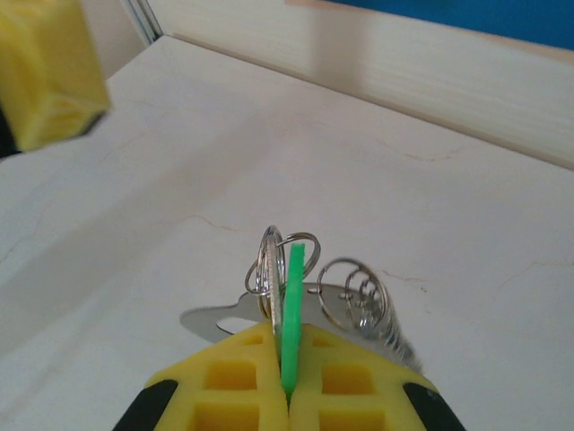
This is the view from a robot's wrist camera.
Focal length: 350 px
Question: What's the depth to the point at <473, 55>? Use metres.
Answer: 0.403 meters

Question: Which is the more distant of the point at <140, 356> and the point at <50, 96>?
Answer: the point at <140, 356>

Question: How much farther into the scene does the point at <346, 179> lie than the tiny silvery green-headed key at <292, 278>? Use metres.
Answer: 0.400 meters

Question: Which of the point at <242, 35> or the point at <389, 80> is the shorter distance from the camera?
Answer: the point at <389, 80>

